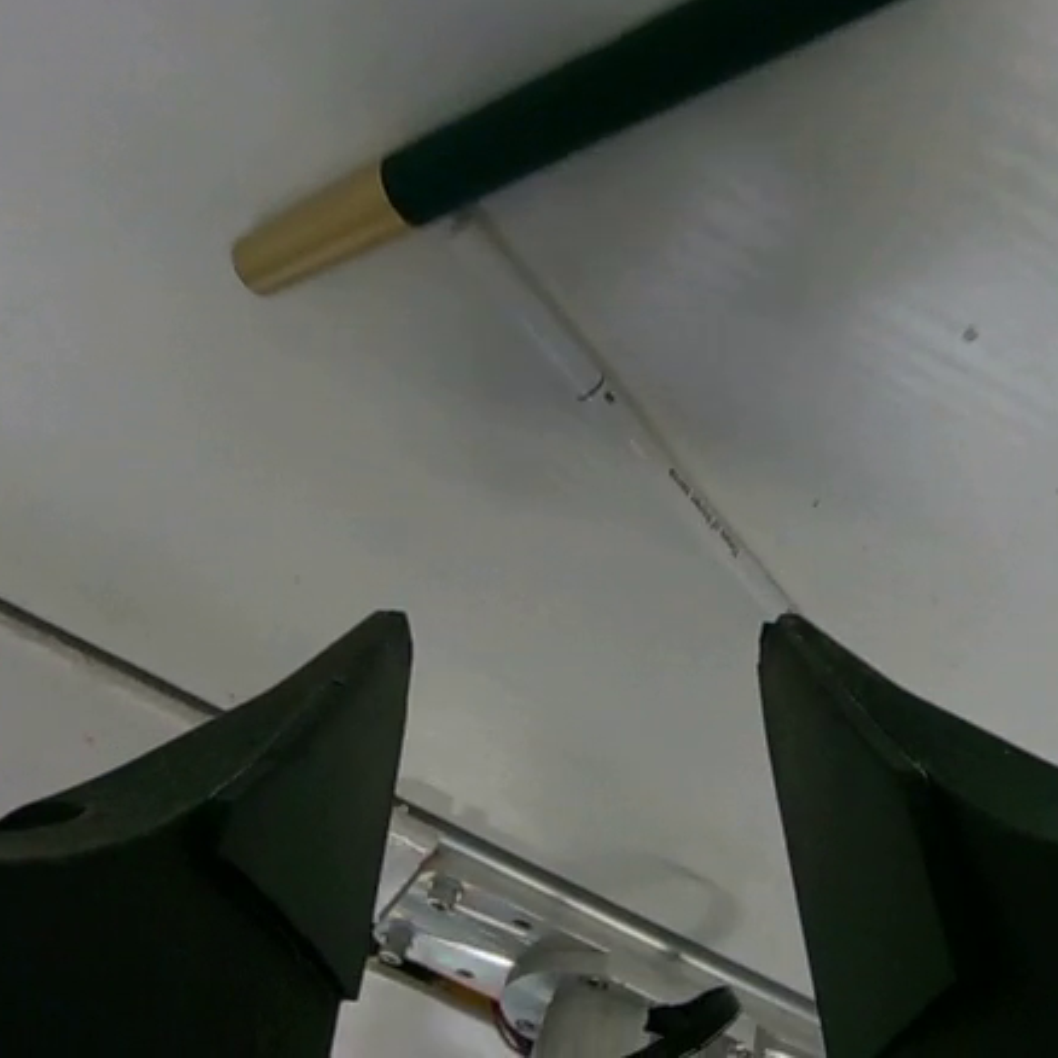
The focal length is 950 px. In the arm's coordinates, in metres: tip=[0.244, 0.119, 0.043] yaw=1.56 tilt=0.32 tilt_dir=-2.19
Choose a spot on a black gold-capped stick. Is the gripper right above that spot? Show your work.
Black gold-capped stick: at (655, 56)
Spot straight below the gripper: (660, 419)
Error right in the image ~ -0.003 m
Error up in the image ~ 0.071 m
Image right, in the arm's axes = (cos(yaw), sin(yaw)) = (cos(1.56), sin(1.56)) = (0.011, 1.000)
Image up, in the arm's axes = (-sin(yaw), cos(yaw)) = (-1.000, 0.011)
Move = error right * image right + error up * image up = -0.003 * (0.011, 1.000) + 0.071 * (-1.000, 0.011) = (-0.071, -0.002) m
Target = tip + move = (0.244, 0.119) + (-0.071, -0.002) = (0.173, 0.117) m
Length of the move = sqrt((-0.071)**2 + (-0.002)**2) = 0.071 m
Lined up (within 0.02 m)? 0.071 >= 0.02, so no
